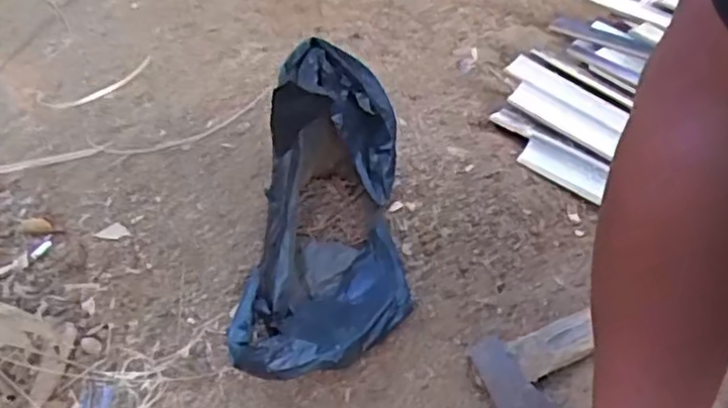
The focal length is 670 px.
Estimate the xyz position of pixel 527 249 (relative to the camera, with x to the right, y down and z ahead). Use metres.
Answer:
(0.160, 0.045, 0.656)

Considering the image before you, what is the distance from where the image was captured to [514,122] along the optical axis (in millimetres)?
772

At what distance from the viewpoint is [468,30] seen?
0.941 m

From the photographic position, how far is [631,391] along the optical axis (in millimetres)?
352

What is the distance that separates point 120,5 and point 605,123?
76.1 centimetres

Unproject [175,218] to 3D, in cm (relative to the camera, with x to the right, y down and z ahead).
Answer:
(-20.1, 1.6, 71.3)

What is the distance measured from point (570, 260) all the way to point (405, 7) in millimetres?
519

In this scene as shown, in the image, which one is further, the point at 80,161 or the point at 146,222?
the point at 80,161

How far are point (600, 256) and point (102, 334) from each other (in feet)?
1.514

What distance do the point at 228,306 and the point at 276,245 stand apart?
0.077m

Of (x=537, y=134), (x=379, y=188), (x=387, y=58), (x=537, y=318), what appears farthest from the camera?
(x=387, y=58)

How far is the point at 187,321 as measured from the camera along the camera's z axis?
0.624m

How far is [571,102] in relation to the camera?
2.486 ft

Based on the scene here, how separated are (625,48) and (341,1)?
43.9 cm

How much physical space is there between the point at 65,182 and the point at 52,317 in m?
0.220

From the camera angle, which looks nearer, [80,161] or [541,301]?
[541,301]

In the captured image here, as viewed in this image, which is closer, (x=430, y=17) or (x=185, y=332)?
(x=185, y=332)

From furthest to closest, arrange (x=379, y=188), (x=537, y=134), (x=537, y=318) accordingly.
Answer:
(x=537, y=134) → (x=379, y=188) → (x=537, y=318)

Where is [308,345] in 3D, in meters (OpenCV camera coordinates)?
(-0.044, 0.115, 0.542)

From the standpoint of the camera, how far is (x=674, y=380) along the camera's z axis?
13.67 inches

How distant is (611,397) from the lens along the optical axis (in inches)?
14.14

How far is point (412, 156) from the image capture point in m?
0.757

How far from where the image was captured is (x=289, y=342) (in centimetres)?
54.1
